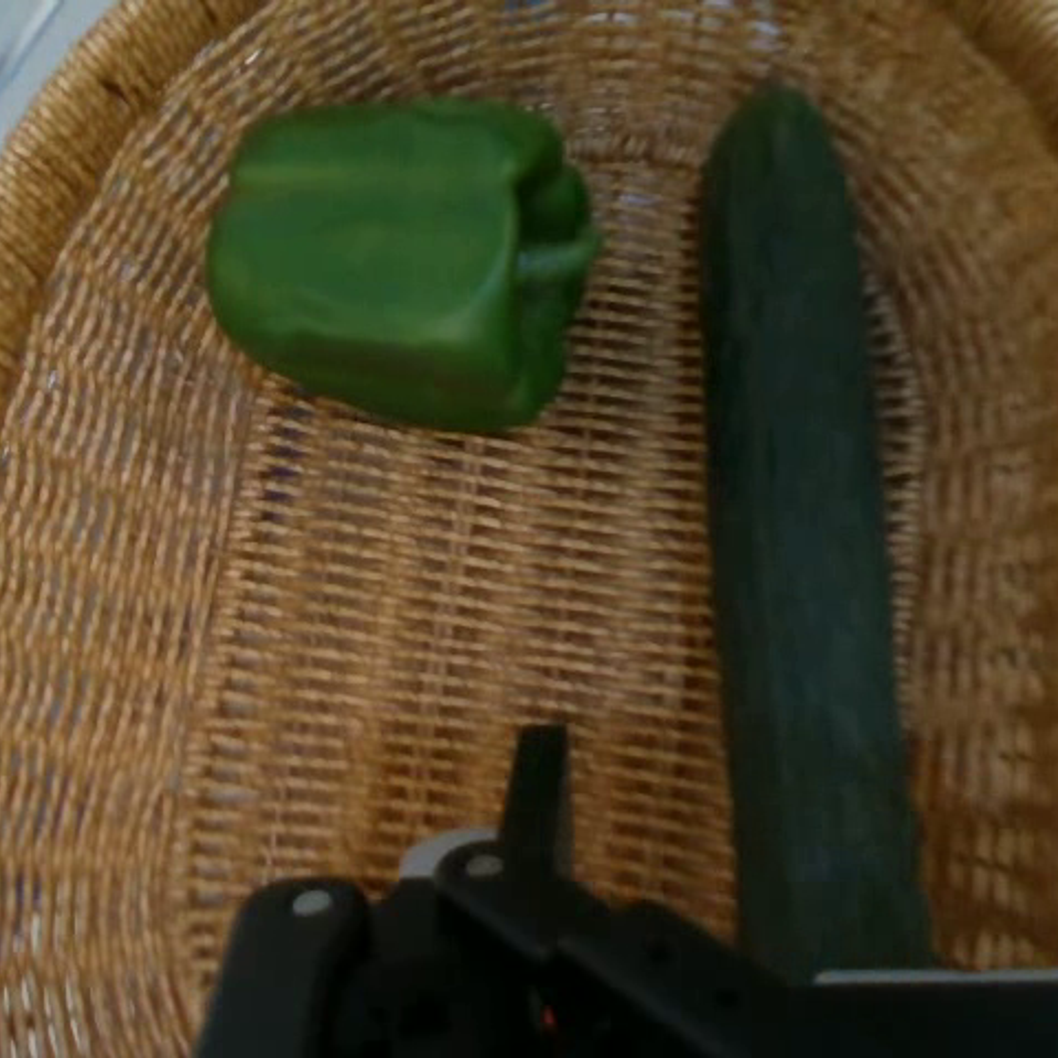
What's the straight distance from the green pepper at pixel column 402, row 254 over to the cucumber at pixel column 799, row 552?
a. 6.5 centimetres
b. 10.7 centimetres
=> b.
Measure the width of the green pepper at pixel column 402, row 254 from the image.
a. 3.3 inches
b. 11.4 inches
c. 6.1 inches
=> a.
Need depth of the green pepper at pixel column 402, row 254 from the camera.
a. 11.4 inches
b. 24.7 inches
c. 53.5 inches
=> a.
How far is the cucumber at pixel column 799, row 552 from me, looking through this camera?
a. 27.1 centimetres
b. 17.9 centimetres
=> a.
